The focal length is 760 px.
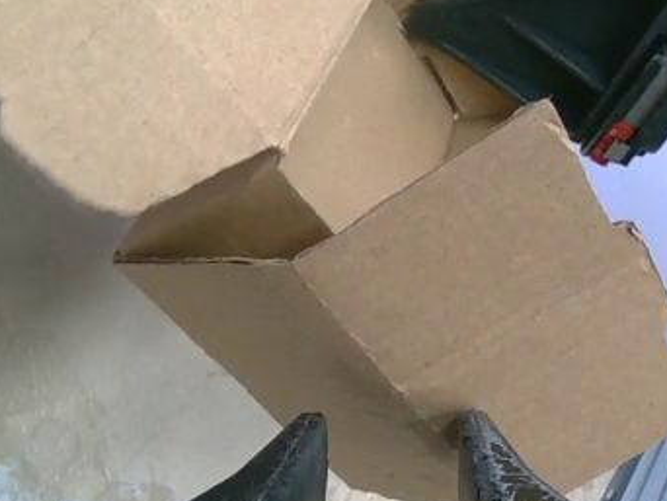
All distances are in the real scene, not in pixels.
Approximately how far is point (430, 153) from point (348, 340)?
0.16 metres

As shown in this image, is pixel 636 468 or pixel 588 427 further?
pixel 636 468

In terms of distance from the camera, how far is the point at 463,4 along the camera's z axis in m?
0.28

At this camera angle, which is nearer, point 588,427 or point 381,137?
point 588,427

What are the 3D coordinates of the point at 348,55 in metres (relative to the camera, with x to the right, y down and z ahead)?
(0.006, -0.066, 0.263)

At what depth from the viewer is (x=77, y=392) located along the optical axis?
0.27 meters

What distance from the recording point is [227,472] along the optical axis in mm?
307

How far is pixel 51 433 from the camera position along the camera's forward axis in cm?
26.0

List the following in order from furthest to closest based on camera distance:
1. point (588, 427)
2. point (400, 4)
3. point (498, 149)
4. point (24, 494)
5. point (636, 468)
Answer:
point (636, 468)
point (400, 4)
point (24, 494)
point (588, 427)
point (498, 149)

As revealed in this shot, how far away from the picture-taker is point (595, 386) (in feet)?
0.49

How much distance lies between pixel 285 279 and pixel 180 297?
0.111 ft

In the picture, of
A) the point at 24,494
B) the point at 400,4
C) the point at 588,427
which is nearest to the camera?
the point at 588,427

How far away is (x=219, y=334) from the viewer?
16.7cm

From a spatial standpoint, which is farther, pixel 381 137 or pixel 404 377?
pixel 381 137

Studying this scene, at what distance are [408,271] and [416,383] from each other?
0.079 ft

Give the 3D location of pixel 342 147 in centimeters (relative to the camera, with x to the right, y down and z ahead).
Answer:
(0.4, -3.3, 24.7)

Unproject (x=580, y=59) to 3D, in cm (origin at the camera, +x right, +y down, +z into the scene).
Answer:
(9.0, -7.0, 27.2)

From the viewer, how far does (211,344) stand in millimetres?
172

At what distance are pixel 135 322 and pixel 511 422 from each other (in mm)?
182

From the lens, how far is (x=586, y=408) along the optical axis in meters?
0.15

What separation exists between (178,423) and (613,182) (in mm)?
511

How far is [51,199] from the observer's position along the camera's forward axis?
11.27 inches

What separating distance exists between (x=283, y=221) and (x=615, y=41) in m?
0.18
